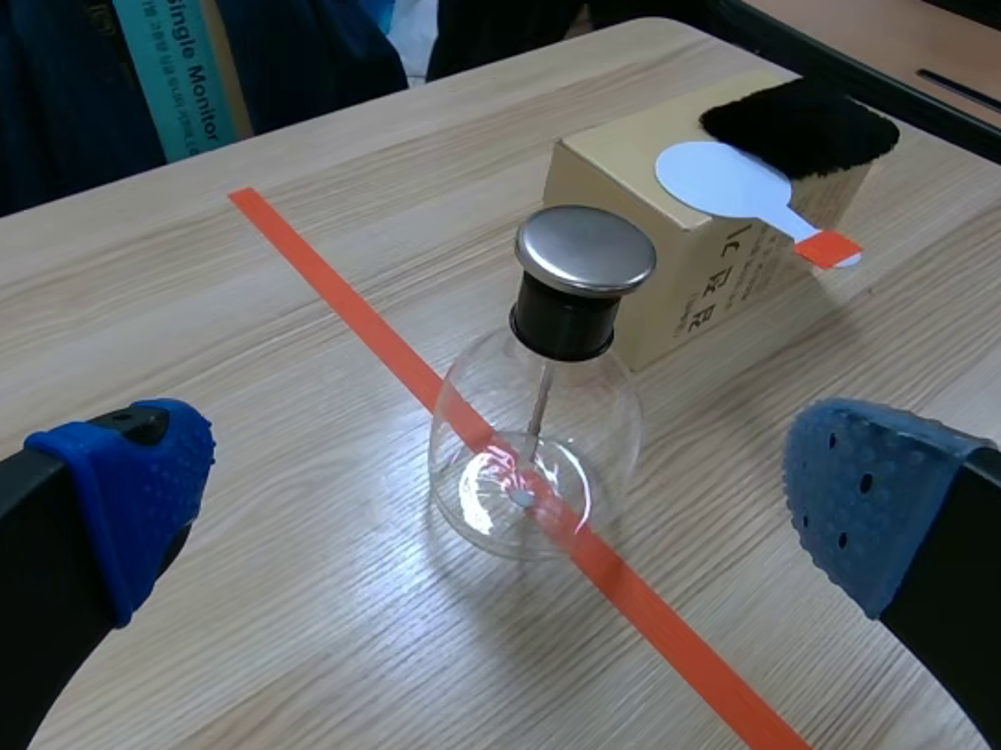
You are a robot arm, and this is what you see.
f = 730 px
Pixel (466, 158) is 0 cm above the work surface.
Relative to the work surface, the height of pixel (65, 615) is 23 cm.
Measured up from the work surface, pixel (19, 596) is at 23 cm.
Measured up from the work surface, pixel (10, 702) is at 23 cm.
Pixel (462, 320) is 0 cm above the work surface.
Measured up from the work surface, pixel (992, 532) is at 24 cm.
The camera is 31 cm above the work surface.
